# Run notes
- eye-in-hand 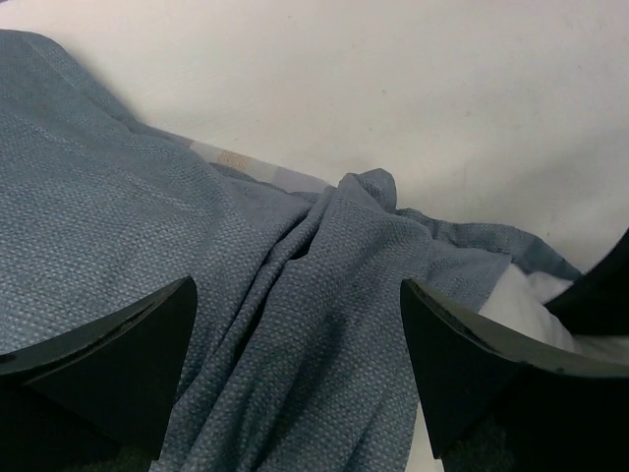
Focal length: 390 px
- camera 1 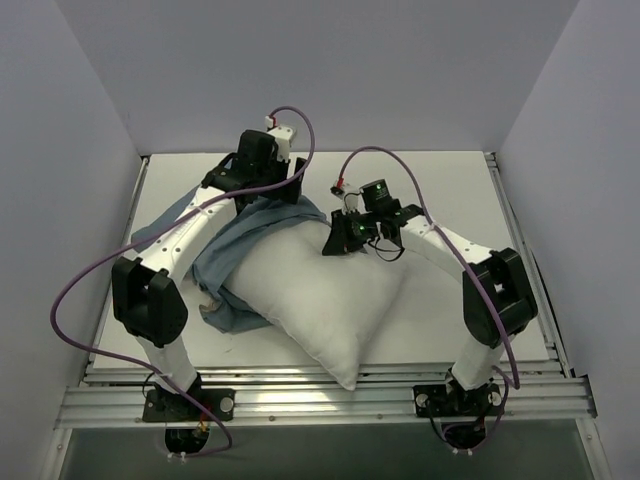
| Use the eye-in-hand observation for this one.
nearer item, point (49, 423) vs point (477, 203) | Point (49, 423) |
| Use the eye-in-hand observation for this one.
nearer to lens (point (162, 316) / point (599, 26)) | Point (162, 316) |
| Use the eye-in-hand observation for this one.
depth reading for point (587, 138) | 38.2 centimetres |
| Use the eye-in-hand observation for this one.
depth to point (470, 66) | 37.8 centimetres |
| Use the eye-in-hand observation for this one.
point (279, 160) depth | 36.3 centimetres |
